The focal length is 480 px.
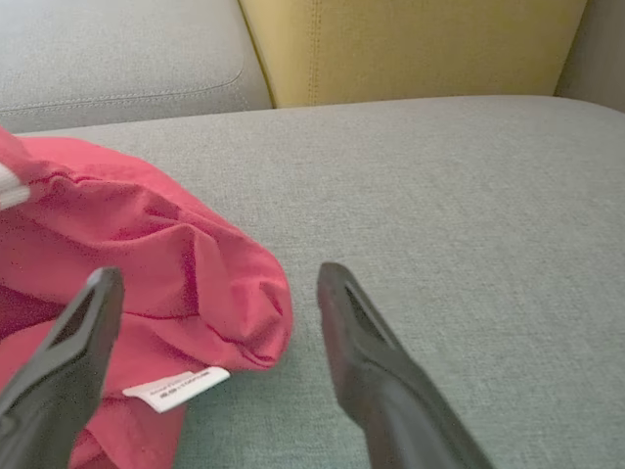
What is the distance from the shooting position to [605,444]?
20.0 centimetres

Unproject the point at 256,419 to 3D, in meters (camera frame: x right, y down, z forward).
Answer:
(-0.022, 0.074, 0.190)

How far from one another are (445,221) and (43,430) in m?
0.258

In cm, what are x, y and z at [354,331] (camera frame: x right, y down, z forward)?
(0.7, 1.8, 9.1)

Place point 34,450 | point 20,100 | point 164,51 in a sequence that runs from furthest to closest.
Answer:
point 164,51 > point 20,100 > point 34,450

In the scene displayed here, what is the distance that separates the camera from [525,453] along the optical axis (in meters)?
0.194

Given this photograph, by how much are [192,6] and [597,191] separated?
2.114 ft

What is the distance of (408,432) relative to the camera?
0.073 meters

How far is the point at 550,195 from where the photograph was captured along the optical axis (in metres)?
0.327

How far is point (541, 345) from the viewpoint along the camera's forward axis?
0.233 m

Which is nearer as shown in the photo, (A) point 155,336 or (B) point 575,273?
(A) point 155,336

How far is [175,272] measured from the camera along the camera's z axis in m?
0.174

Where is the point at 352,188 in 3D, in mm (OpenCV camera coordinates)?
(24, -29, 317)

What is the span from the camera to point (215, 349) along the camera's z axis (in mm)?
175

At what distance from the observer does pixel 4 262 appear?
0.152 m

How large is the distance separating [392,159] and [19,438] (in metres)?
0.315

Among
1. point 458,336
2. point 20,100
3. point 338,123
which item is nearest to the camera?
point 458,336

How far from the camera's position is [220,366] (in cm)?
17.3

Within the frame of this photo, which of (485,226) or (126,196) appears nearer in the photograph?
(126,196)

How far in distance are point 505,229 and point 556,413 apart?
11.4 cm

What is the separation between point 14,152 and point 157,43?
52.2cm

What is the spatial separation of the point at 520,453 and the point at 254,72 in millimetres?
544

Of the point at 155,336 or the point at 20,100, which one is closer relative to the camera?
the point at 155,336
